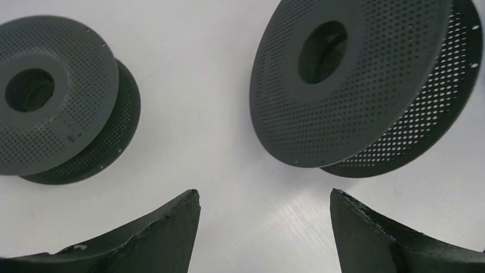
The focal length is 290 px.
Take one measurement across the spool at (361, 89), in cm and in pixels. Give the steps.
True size ≈ 20.2 cm
Opposite edges: (250, 89), (472, 89)
Apparent size = 472 - 250 = 222 px
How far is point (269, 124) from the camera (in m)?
0.286
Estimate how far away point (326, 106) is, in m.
0.232
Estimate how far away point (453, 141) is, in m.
0.380
